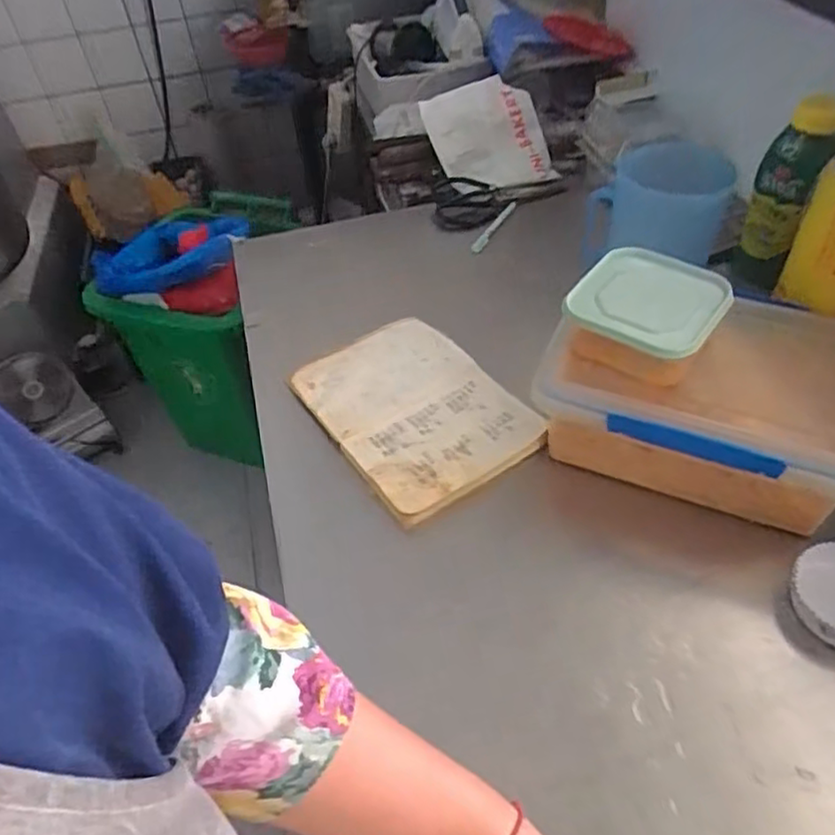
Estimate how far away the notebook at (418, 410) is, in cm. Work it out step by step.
Opposite edges: (361, 337), (483, 485)
True span ≈ 23.1 cm
Apparent span = √((483 − 361)² + (485 − 337)²) = 192 px
Focal length ≈ 690 px
Distance = focal length × true span ÷ apparent span = 690 × 23.1 ÷ 192 = 83.0 cm
